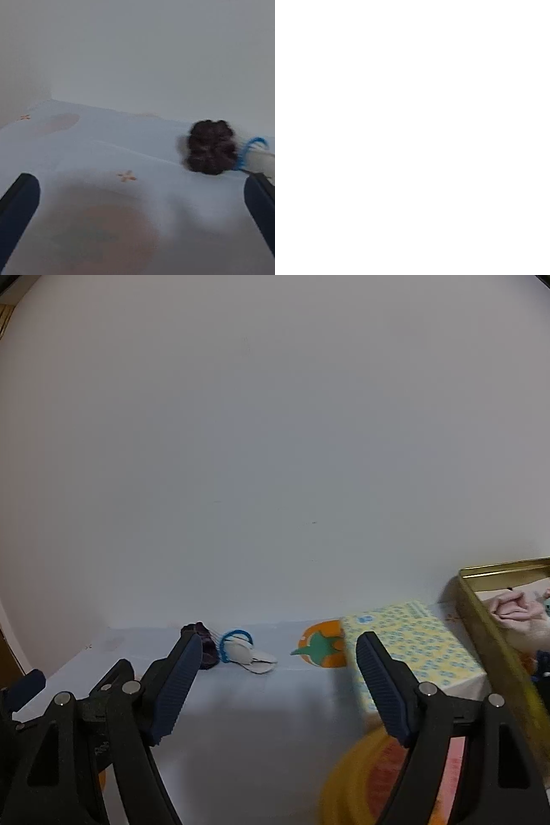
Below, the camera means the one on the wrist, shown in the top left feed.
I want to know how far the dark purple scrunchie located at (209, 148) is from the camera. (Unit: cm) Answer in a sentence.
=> The distance between the lens and the dark purple scrunchie located at (209, 148) is 25.0 centimetres.
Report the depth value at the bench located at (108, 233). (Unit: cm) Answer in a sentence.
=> The estimated depth of the bench located at (108, 233) from the camera is 19.3 centimetres.
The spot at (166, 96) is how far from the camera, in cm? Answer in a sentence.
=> In camera coordinates, the spot at (166, 96) has a depth of 34.3 centimetres.
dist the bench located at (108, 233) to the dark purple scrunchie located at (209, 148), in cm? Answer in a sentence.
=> The dark purple scrunchie located at (209, 148) lies at a distance from the bench located at (108, 233) of about 13.1 centimetres.
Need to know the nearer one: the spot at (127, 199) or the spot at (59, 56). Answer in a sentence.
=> Between the spot at (59, 56) and the spot at (127, 199), the nearer to the camera turns out to be the spot at (127, 199).
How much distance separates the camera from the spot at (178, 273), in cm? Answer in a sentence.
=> The spot at (178, 273) sits 16.0 centimetres from the camera.
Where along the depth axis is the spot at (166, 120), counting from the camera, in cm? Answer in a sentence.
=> Measured from the camera, the spot at (166, 120) is 35.5 centimetres away.
